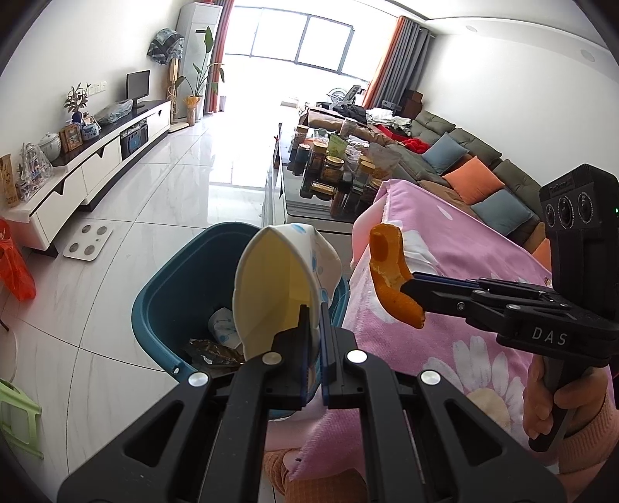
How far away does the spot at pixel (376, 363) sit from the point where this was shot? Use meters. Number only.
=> 0.074
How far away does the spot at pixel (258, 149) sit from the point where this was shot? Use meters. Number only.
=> 2.220
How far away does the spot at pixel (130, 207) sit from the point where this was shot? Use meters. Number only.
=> 1.164
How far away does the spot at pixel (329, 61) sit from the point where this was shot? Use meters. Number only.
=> 3.654
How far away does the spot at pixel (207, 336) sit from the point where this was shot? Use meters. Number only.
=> 0.337
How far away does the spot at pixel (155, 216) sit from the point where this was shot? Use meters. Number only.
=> 1.178
